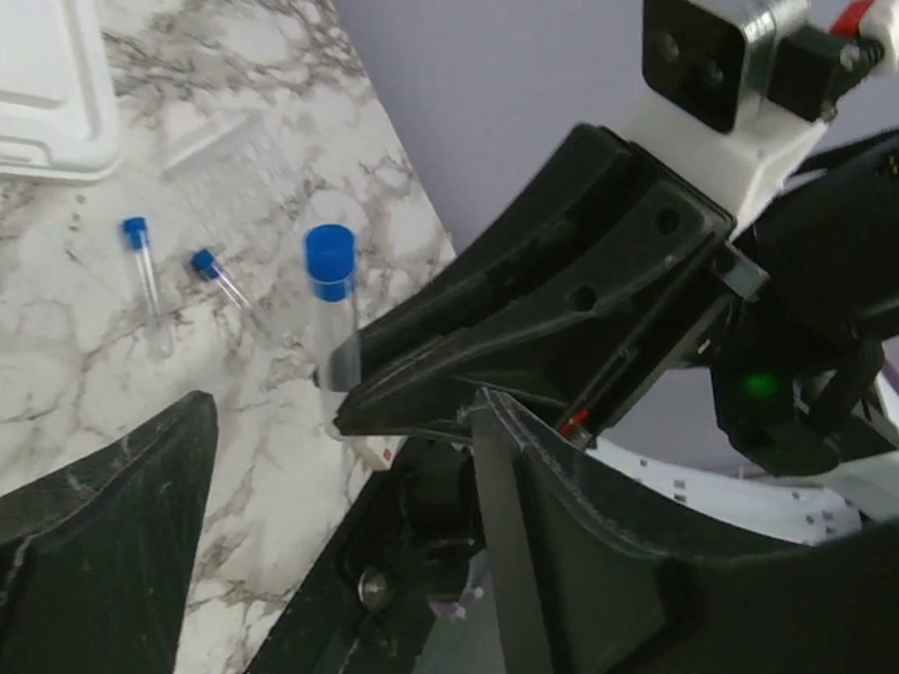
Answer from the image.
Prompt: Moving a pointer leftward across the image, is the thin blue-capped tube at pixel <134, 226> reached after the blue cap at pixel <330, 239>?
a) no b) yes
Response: b

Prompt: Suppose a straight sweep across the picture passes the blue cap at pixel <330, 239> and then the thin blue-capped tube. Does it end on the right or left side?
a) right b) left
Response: b

